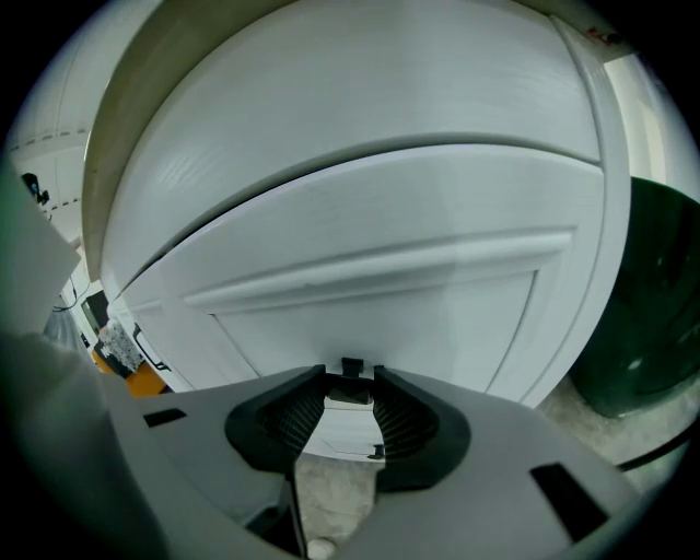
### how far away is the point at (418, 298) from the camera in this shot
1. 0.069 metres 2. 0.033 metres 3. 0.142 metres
1

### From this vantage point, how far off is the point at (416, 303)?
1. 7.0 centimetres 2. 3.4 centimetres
1

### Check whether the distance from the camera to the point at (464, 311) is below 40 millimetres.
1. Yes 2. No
2

